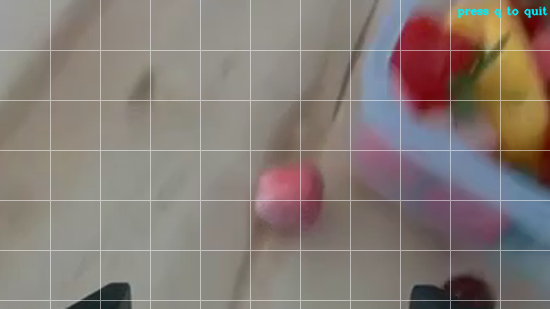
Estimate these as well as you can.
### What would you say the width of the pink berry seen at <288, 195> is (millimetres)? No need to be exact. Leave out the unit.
26

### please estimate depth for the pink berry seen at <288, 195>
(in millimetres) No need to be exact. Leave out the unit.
207

